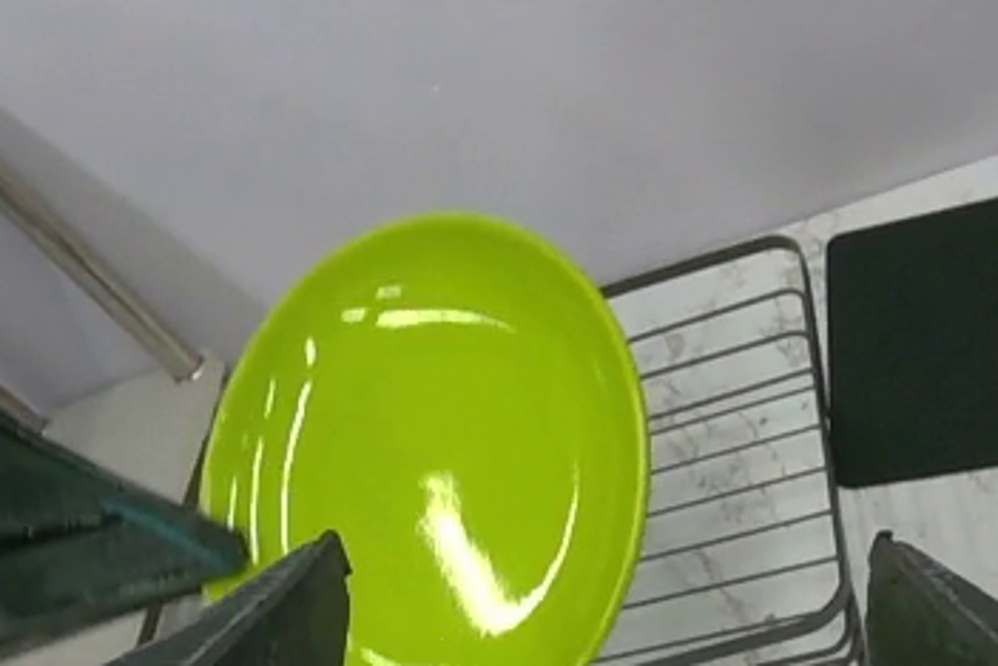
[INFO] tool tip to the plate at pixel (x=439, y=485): 16.7 cm.
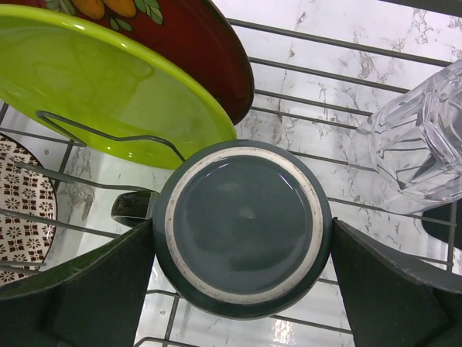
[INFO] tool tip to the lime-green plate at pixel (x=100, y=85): 9.8 cm.
